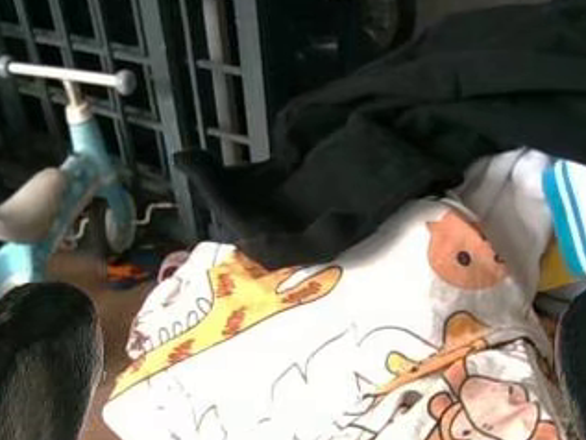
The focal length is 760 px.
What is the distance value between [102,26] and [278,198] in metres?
1.116

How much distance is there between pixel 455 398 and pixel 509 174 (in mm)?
139

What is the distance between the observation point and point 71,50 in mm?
1525

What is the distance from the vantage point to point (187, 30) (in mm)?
1357

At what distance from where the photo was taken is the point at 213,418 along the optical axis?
1.305 feet

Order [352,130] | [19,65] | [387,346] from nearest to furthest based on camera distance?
[387,346], [352,130], [19,65]

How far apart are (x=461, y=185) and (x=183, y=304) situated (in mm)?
173

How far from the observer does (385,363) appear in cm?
35.2

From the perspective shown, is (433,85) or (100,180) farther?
(100,180)

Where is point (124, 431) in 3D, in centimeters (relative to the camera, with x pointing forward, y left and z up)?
(44.3, 9.8, -12.5)

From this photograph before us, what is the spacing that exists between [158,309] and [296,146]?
13.0 centimetres

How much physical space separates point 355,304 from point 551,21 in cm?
17.1

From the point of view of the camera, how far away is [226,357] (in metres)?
0.405

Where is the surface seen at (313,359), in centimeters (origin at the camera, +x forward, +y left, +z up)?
(37.2, -1.1, -6.9)

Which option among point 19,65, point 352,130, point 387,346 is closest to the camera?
point 387,346

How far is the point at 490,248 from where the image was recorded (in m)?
0.375

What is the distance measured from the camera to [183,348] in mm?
430

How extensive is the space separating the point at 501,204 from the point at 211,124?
3.434 ft

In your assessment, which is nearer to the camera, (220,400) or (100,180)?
(220,400)

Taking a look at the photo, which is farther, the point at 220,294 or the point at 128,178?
the point at 128,178

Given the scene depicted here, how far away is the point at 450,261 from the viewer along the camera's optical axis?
36.8 centimetres

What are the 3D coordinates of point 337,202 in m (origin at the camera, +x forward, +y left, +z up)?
(0.398, -0.024, 0.009)

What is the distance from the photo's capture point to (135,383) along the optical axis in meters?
0.439
